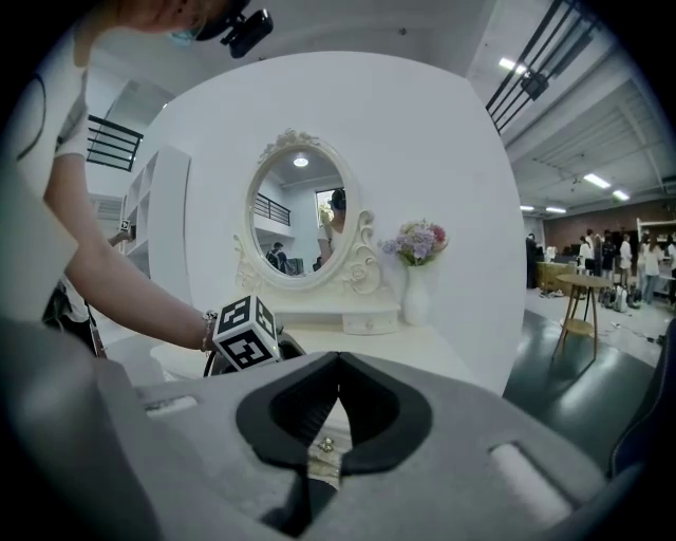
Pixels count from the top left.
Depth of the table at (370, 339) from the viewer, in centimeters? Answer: About 45.4 cm
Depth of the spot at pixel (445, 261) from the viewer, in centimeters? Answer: About 55.9 cm
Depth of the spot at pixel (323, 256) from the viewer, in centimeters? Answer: About 65.1 cm
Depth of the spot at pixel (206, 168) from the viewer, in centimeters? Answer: About 72.9 cm
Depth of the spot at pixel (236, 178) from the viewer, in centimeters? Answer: About 68.4 cm
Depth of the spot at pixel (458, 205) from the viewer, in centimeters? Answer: About 52.6 cm
